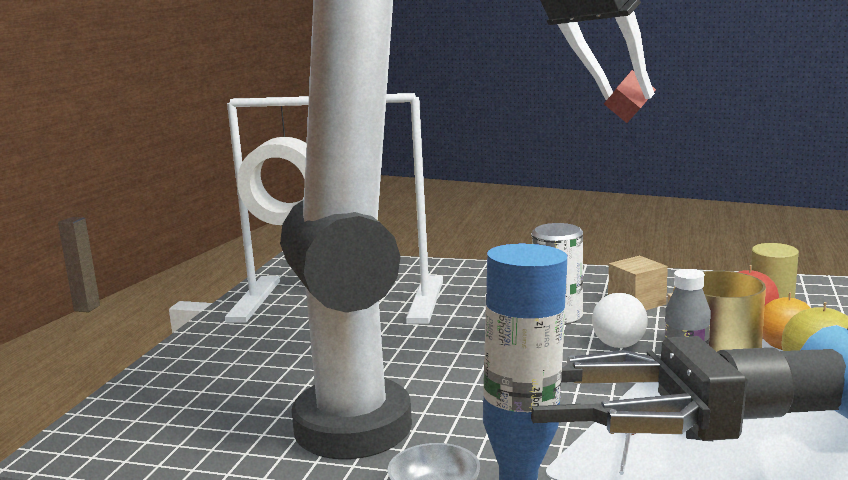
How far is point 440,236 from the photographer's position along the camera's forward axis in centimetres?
396.5

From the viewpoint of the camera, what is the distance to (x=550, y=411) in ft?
2.218

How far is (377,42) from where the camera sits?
0.814 meters

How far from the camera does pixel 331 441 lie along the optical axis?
34.89 inches

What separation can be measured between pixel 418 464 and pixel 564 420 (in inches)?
8.75

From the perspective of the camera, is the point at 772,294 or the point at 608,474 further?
the point at 772,294

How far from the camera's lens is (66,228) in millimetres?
3214

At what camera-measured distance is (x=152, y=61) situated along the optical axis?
354.2 cm

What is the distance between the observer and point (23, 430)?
2480 mm

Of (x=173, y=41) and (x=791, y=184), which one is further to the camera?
(x=791, y=184)

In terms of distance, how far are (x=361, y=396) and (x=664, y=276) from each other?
1.668 ft

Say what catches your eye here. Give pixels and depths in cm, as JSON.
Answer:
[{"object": "ball", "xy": [619, 320], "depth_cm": 107.1}]

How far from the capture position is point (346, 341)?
87.9 cm

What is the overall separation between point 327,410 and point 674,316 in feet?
1.224

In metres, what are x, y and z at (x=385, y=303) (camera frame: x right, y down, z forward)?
(-0.055, 0.090, 1.287)

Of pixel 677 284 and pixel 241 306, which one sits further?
pixel 241 306

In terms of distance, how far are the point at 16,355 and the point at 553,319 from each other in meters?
2.728

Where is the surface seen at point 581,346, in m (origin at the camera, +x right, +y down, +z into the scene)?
(0.194, 0.131, 1.116)
